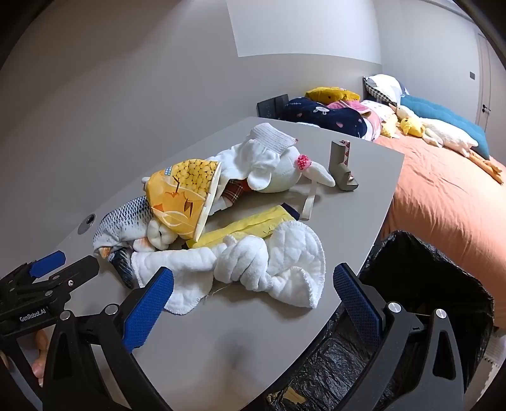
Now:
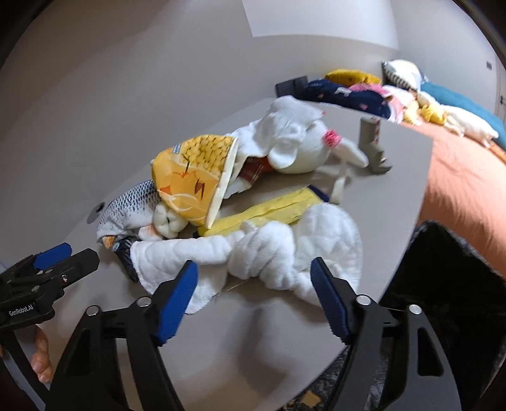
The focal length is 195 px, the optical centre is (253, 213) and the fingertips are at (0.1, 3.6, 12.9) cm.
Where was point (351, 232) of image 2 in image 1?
[316, 243]
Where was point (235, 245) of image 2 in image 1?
[219, 255]
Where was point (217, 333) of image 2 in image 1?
[205, 329]
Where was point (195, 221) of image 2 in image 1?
[184, 235]
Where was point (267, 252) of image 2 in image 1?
[245, 260]
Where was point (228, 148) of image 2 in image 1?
[213, 172]
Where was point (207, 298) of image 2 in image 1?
[197, 300]
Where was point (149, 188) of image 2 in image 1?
[142, 204]
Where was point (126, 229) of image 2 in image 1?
[122, 241]
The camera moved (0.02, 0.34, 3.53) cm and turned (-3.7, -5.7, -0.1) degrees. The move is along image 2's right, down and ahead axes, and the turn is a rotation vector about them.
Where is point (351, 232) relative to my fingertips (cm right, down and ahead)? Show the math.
Same point in image 1: (316, 243)
Lens distortion: too large to triangulate
Estimated depth ≈ 13.9 cm
Right of the camera ≈ 7.8 cm
Down from the camera ≈ 1.5 cm
Offset = (right, down, depth) - fingertips = (7.8, 1.5, 13.9) - (0.1, 3.6, 12.9) = (7.7, -2.1, 1.0) cm
If I closed now, would that point be between the fingertips? no
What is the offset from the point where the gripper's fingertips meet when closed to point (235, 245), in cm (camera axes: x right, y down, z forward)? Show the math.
Same point in image 1: (219, 255)
Lens distortion: small
Without the rotation = (219, 255) rotated by (3.7, 5.7, 0.1) degrees = (239, 242)
Disparity in x = 239 - 235 = 4 px, too small to triangulate
Estimated depth ≈ 15.3 cm
Right of the camera = (x - centre x) · depth / focal length = (235 - 253) · 15.3 / 195 = -1.4 cm
Down from the camera = (y - centre y) · depth / focal length = (245 - 213) · 15.3 / 195 = 2.5 cm
Offset = (right, down, depth) - fingertips = (-1.4, 2.5, 15.3) - (0.1, 3.6, 12.9) = (-1.5, -1.1, 2.4) cm
If I closed now, would that point be between the fingertips? no
